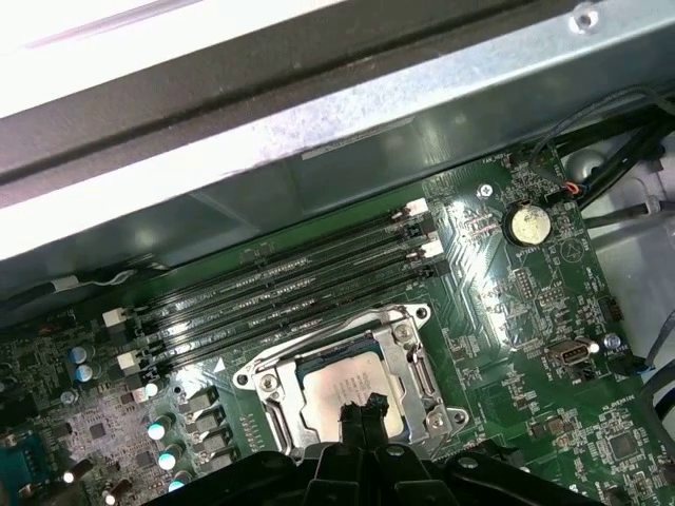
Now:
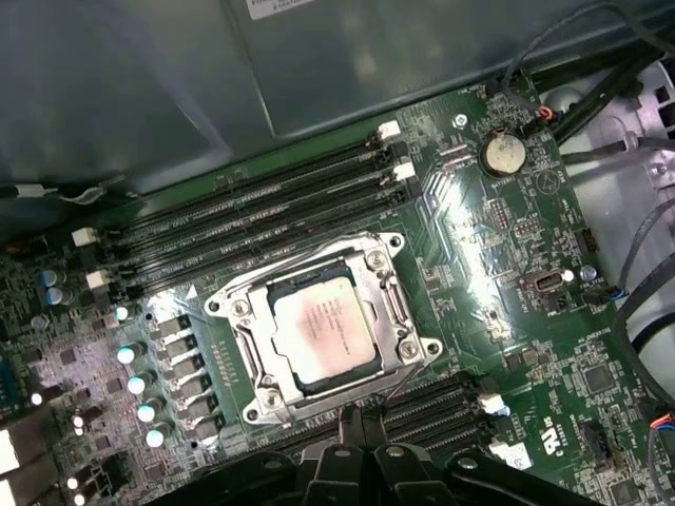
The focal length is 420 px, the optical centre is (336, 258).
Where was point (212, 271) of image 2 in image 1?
[240, 344]
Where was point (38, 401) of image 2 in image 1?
[70, 479]
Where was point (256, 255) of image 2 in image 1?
[284, 328]
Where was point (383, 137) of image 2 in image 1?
[411, 214]
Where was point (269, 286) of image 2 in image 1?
[297, 360]
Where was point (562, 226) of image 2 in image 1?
[586, 294]
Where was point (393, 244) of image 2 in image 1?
[420, 315]
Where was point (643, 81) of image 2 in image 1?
[665, 145]
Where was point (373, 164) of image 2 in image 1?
[400, 238]
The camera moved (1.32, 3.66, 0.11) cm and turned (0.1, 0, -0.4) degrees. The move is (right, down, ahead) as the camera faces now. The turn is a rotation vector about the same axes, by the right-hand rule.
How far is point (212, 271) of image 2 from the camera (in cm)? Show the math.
Same point in image 1: (240, 344)
Lens distortion: small
Without the rotation = (240, 344) rotated by (-0.1, 0, 0.4) degrees = (239, 344)
Disparity in y = 344 - 271 = 73 px
Pixels from centre = 344 - 258 = 86 px
Depth = (focal length · move down - pixels from centre · move ahead) / disparity = (420 · 3.66 - 86 · 0.11) / 73 = (1537.2 - 9.46) / 73 = 1527.74 / 73 = 20.9 cm
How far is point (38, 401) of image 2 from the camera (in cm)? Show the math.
Same point in image 1: (70, 479)
Lens distortion: small
Without the rotation = (70, 479) rotated by (-0.1, 0, 0.4) degrees = (68, 478)
Disparity in y = 478 - 401 = 77 px
Pixels from centre = 478 - 258 = 220 px
Depth = (focal length · move down - pixels from centre · move ahead) / disparity = (420 · 3.66 - 220 · 0.11) / 77 = (1537.2 - 24.2) / 77 = 1513 / 77 = 19.6 cm
